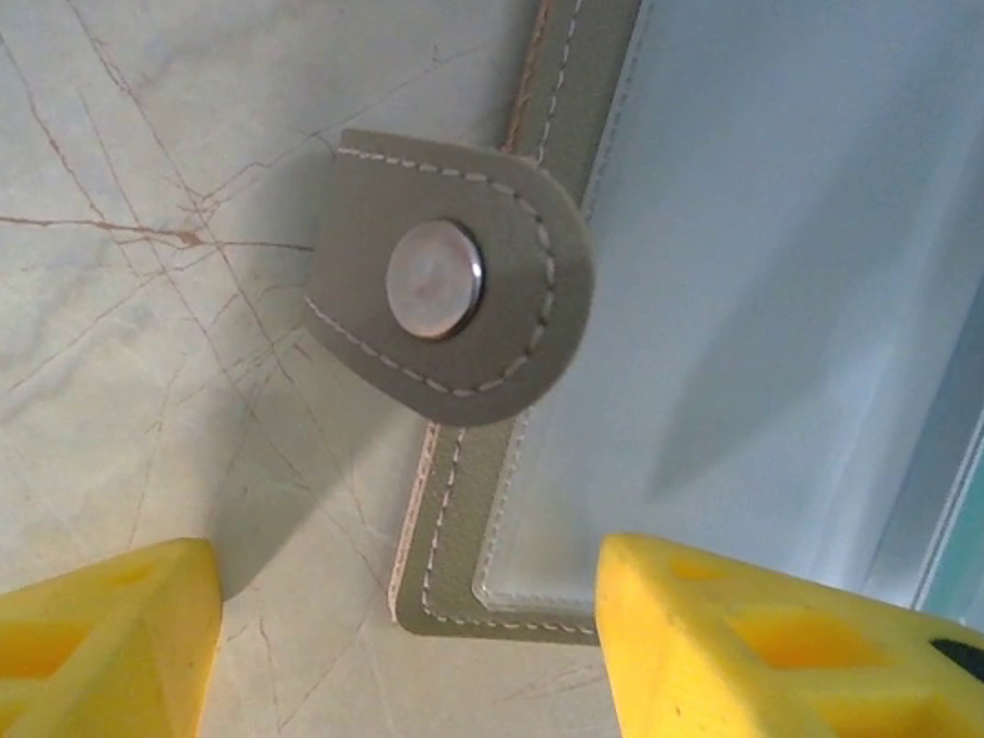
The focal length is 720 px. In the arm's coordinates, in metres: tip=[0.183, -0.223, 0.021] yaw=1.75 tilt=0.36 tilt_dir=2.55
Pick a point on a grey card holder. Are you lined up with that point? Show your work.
Grey card holder: at (516, 491)
Spot straight below the gripper: (402, 566)
Offset right in the picture ≈ 0.015 m
Offset up in the picture ≈ 0.009 m
Picture right, in the arm's axes = (cos(yaw), sin(yaw)) = (cos(1.75), sin(1.75)) = (-0.178, 0.984)
Picture up, in the arm's axes = (-sin(yaw), cos(yaw)) = (-0.984, -0.178)
Move = offset right × picture right + offset up × picture up = 0.015 × (-0.178, 0.984) + 0.009 × (-0.984, -0.178) = (-0.012, 0.013) m
New position = tip + move = (0.183, -0.223) + (-0.012, 0.013) = (0.171, -0.210) m
Distance to move = √((-0.012)² + 0.013²) = 0.018 m
Lined up (within 0.02 m)? 0.018 < 0.02, so yes
